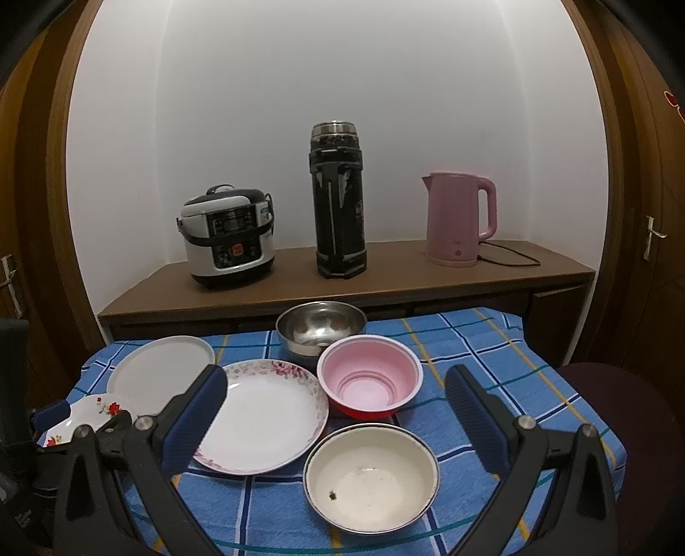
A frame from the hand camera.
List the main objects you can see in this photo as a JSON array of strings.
["rice cooker", "black flask", "kettle", "silver bowl", "pink bowl", "cream bowl", "white plates", "blue checked cloth", "brown shelf", "gripper fingers"]
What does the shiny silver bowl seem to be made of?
Metal, probably stainless steel
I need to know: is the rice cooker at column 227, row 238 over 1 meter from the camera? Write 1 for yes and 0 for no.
0
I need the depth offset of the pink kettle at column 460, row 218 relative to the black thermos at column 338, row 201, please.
0.074 meters
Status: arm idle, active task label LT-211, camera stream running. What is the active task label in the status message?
The active task label is LT-211.
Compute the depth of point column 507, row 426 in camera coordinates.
0.061 meters
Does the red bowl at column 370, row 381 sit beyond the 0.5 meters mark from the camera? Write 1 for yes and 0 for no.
0
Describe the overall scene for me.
A table covered with a blue checked cloth holds several plates and bowls, with a gripper's dark fingers reaching in from the bottom. Behind it, a rice cooker, a tall black flask and a pink kettle stand in a row on a brown shelf against a white wall. Brown wooden doors can be seen at both sides.
